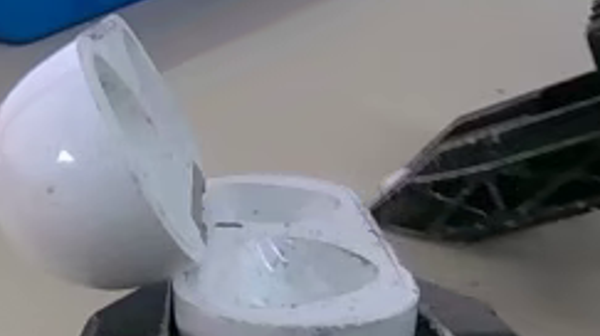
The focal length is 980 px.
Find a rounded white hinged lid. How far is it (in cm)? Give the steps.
Location: (90, 156)
Edges: (33, 72), (157, 280)
Span in pixels = √((157 − 33)² + (280 − 72)²) = 242 px
Physical span ≈ 2.0 cm
Depth = focal length × physical span / span in pixels = 980 × 2.0 / 242 = 8.1 cm
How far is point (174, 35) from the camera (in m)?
0.45
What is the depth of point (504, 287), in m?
0.24
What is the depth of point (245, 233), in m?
0.09
